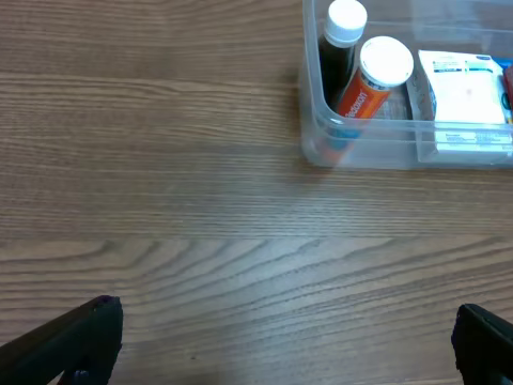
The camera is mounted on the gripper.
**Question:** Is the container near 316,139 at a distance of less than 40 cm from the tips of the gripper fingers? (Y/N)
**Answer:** Y

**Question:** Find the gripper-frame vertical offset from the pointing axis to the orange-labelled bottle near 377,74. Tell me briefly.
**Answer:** Move the gripper 4.5 cm up.

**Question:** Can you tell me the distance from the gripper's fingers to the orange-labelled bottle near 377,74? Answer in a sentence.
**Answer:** Right now, the orange-labelled bottle near 377,74 is 16.4 cm from the gripper tips.

